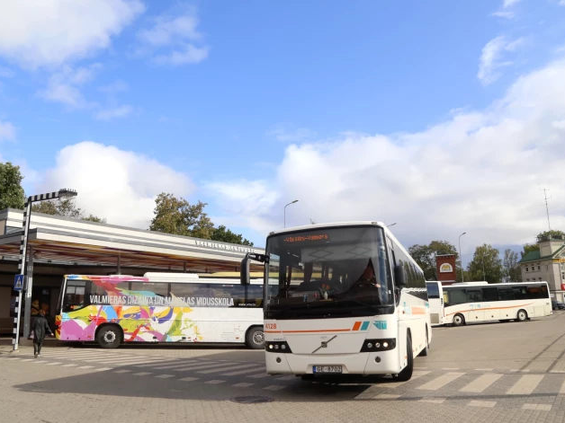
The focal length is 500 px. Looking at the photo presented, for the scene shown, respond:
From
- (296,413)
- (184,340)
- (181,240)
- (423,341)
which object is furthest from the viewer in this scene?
(181,240)

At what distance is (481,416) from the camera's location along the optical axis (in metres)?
7.23

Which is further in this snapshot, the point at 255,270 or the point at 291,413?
the point at 255,270

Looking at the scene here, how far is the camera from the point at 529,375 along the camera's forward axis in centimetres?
1106

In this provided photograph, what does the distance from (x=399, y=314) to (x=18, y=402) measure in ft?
23.3

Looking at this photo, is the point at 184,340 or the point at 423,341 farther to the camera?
the point at 184,340

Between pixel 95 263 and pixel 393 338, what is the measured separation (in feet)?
96.0

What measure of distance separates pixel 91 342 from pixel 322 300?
56.9ft

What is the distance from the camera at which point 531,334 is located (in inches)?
947

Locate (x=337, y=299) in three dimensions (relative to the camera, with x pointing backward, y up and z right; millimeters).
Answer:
(-8845, -1551, 972)

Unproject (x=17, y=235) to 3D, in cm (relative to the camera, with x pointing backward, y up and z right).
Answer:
(-2207, -108, -1168)

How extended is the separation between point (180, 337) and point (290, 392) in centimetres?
1178

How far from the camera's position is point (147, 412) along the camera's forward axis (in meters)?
8.06

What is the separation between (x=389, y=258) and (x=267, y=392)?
11.7 ft

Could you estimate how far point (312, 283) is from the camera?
9.12 meters

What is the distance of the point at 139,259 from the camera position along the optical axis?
31.5 m

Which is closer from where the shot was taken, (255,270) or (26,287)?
(26,287)

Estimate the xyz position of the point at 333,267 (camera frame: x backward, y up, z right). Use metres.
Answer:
(-9.07, -1.01, 0.92)

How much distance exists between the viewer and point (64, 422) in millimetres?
7463

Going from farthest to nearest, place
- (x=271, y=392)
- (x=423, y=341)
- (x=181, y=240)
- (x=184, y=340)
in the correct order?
(x=181, y=240) → (x=184, y=340) → (x=423, y=341) → (x=271, y=392)

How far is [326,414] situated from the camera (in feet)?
25.3

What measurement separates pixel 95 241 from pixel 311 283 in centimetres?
1690

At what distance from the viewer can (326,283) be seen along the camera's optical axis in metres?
9.01
